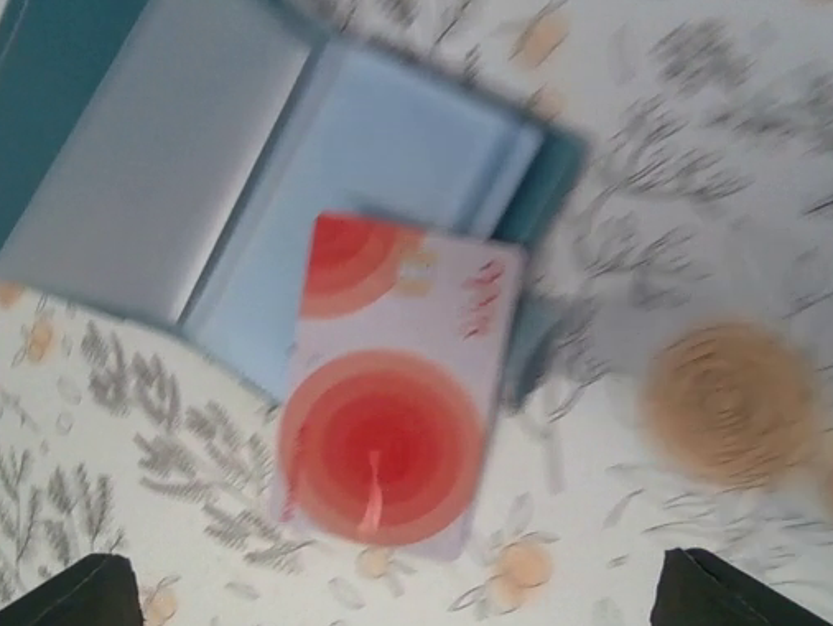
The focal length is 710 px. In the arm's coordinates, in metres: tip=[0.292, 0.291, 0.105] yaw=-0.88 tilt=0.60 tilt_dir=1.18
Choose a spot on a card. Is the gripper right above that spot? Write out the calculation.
Card: at (397, 381)
Going straight down, the gripper lands at: (522, 494)
Error right in the image: about -0.029 m
Error up in the image: about 0.031 m
Image right, in the arm's axes = (cos(yaw), sin(yaw)) = (cos(-0.88), sin(-0.88)) = (0.637, -0.771)
Image up, in the arm's axes = (-sin(yaw), cos(yaw)) = (0.771, 0.637)
Move = error right * image right + error up * image up = -0.029 * (0.637, -0.771) + 0.031 * (0.771, 0.637) = (0.005, 0.042) m
Goal = tip + move = (0.292, 0.291) + (0.005, 0.042) = (0.297, 0.333) m
Distance to move = sqrt(0.005^2 + 0.042^2) = 0.042 m
Lined up (within 0.02 m)? 0.042 >= 0.02, so no
